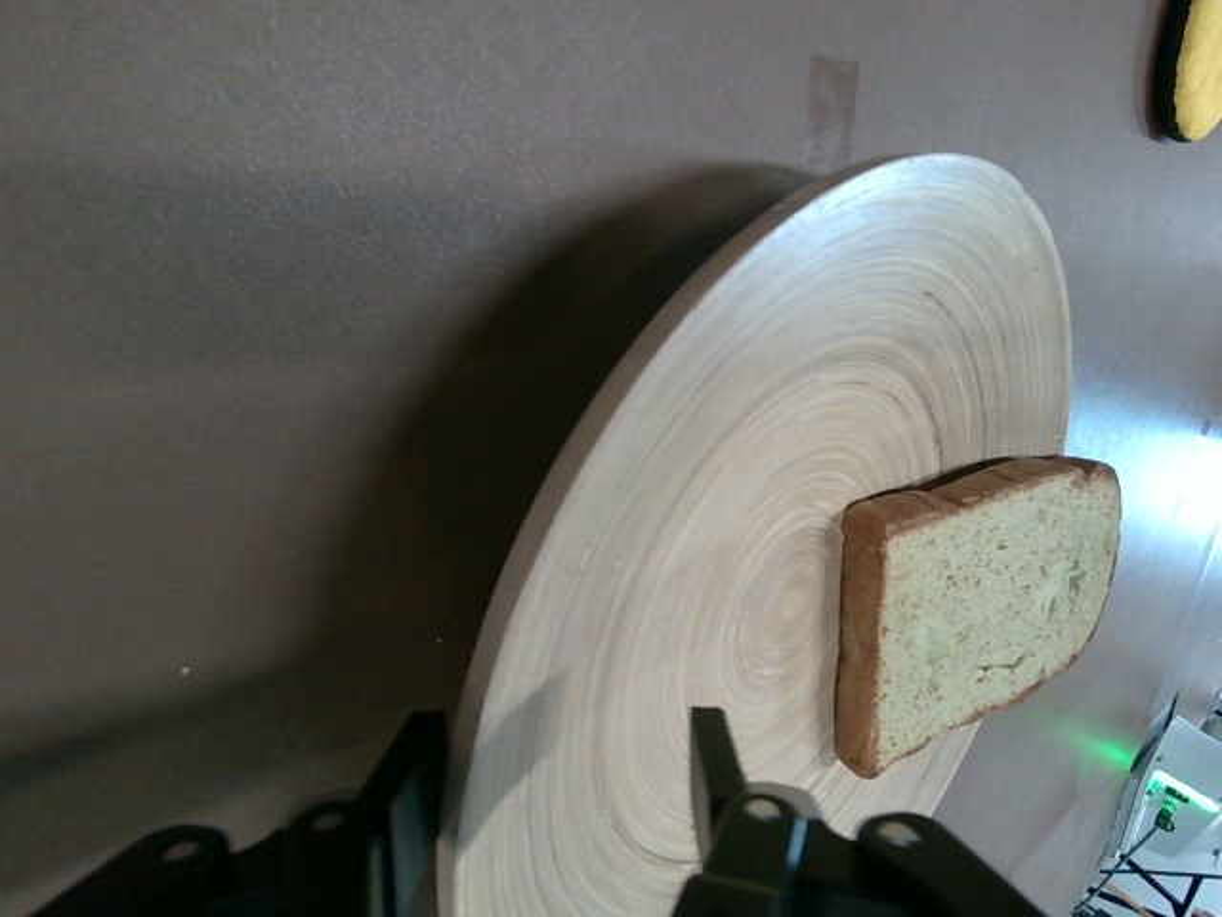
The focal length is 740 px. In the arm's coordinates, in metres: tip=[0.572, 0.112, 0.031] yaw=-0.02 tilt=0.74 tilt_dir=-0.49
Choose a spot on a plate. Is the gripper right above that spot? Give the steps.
Plate: pixel (764, 459)
Where the gripper would land: (549, 727)
Gap right in the picture ≈ 0.092 m
Gap up in the picture ≈ 0.036 m
Picture right, in the arm's axes = (cos(yaw), sin(yaw)) = (cos(-0.02), sin(-0.02)) = (1.000, -0.020)
Picture up, in the arm's axes = (-sin(yaw), cos(yaw)) = (0.020, 1.000)
Move = gap right × picture right + gap up × picture up = 0.092 × (1.000, -0.020) + 0.036 × (0.020, 1.000) = (0.093, 0.034) m
Goal = tip + move = (0.572, 0.112) + (0.093, 0.034) = (0.665, 0.146) m
Distance to move = √(0.093² + 0.034²) = 0.099 m
Lined up (within 0.02 m)? 0.099 ≥ 0.02, so no
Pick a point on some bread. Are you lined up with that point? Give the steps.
Bread: pixel (984, 600)
Where the gripper would land: (549, 727)
Gap right in the picture ≈ 0.196 m
Gap up in the picture ≈ -0.044 m (as if seen from straight overhead; perspective puts the point's pixel above the landing spot)
Picture right, in the arm's axes = (cos(yaw), sin(yaw)) = (cos(-0.02), sin(-0.02)) = (1.000, -0.020)
Picture up, in the arm's axes = (-sin(yaw), cos(yaw)) = (0.020, 1.000)
Move = gap right × picture right + gap up × picture up = 0.196 × (1.000, -0.020) + (-0.044) × (0.020, 1.000) = (0.195, -0.048) m
Goal = tip + move = (0.572, 0.112) + (0.195, -0.048) = (0.767, 0.064) m
Distance to move = √(0.195² + (-0.048)²) = 0.201 m
Lined up (within 0.02 m)? 0.201 ≥ 0.02, so no
